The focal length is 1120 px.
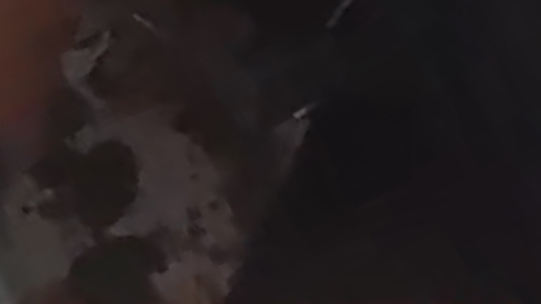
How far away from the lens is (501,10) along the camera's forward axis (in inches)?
15.96

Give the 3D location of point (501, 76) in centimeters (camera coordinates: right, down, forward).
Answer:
(8.2, -2.7, 41.8)

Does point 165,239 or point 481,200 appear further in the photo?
point 165,239

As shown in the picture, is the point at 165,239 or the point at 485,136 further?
the point at 165,239

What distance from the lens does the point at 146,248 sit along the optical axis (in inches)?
33.04

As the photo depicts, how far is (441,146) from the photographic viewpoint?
43.9 cm

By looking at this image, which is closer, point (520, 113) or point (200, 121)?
point (520, 113)

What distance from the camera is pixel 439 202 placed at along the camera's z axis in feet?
1.463

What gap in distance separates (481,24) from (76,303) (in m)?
0.475

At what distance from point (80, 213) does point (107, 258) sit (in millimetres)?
46

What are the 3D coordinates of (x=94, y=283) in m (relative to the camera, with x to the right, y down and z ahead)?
(-0.131, 0.098, 0.821)

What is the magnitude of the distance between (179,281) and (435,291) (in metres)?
0.393

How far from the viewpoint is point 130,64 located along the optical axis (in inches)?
35.03

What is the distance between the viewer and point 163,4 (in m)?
0.849

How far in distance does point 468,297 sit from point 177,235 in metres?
0.422

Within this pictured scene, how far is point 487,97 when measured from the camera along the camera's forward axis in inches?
16.70

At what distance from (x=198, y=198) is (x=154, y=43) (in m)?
0.127

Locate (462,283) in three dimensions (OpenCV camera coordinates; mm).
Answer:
(75, 52, 449)

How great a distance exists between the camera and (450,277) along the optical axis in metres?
0.451

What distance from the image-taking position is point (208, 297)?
822 mm

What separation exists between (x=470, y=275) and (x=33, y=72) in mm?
278
